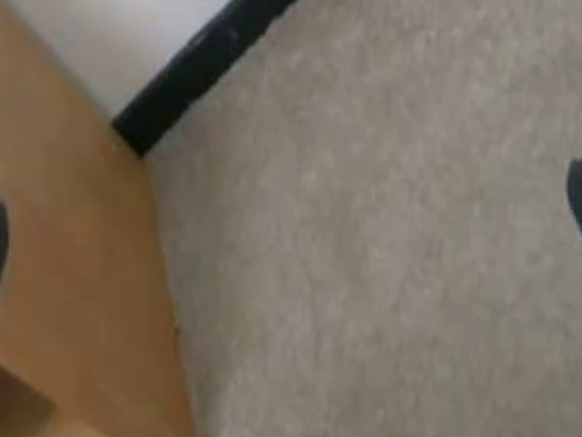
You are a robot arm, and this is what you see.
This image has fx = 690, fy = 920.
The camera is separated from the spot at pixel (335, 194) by 64.4 centimeters.
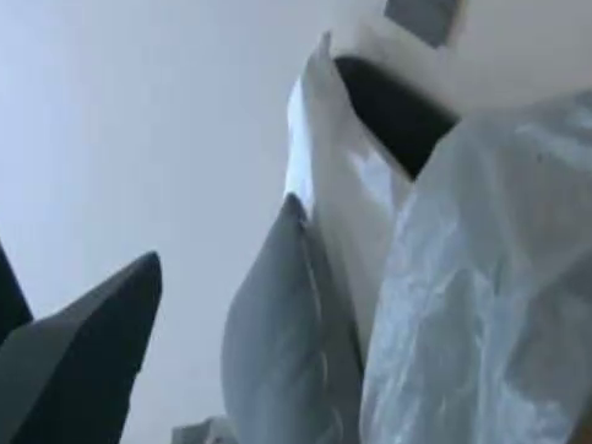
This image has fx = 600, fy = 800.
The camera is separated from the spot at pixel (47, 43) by 138.2 centimeters.
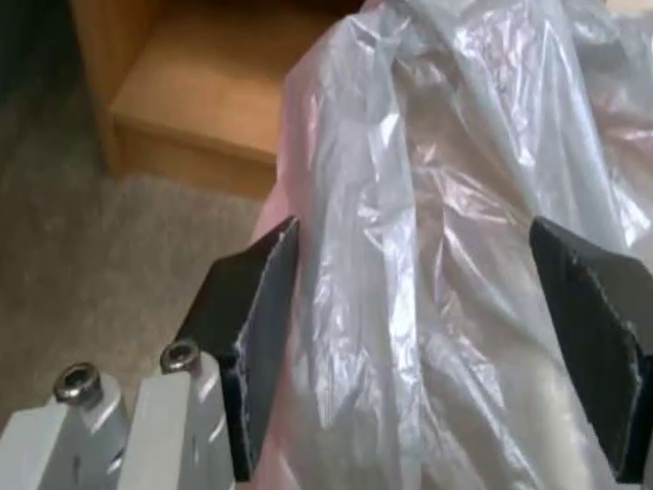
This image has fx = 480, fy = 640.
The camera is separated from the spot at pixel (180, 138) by 45.8 centimeters.
